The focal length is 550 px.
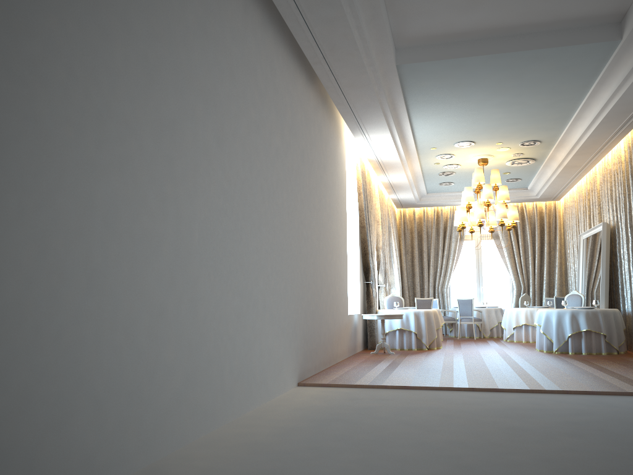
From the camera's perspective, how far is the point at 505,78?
8.25 meters

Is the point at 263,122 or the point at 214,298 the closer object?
the point at 214,298

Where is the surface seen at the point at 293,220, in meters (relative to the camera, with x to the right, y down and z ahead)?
(-0.28, -0.21, 6.87)

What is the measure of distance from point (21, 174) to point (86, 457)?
4.94 ft

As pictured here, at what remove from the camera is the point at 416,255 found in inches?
693

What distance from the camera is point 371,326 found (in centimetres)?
1171

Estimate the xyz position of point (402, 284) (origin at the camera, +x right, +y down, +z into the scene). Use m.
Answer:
(2.75, 1.50, 17.58)

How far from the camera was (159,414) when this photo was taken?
3.60 metres

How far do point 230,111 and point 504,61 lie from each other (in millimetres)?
4548

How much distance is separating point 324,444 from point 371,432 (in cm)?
51

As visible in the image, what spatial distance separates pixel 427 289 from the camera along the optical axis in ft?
57.0

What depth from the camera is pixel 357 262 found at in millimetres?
11627

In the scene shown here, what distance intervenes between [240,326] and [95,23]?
9.37 feet

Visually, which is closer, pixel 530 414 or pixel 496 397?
pixel 530 414

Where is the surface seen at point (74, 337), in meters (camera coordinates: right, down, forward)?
(-1.25, 0.51, 2.83)

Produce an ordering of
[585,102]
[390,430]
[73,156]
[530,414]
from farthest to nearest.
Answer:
[585,102] → [530,414] → [390,430] → [73,156]

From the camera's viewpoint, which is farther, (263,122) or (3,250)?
(263,122)

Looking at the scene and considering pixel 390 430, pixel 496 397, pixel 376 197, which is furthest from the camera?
pixel 376 197

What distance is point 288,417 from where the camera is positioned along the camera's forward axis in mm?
4878

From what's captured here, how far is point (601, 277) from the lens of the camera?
11.3 metres

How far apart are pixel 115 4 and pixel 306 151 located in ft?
14.7

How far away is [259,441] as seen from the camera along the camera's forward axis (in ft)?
13.2

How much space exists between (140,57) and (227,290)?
2.07m
